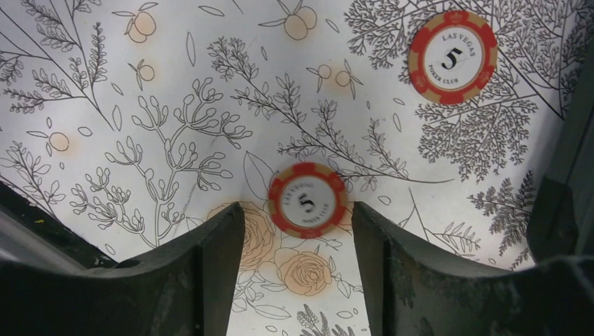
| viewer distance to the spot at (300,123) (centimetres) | 14.3 |
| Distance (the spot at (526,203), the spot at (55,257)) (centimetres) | 24.8 |
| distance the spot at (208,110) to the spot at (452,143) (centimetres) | 11.8 |
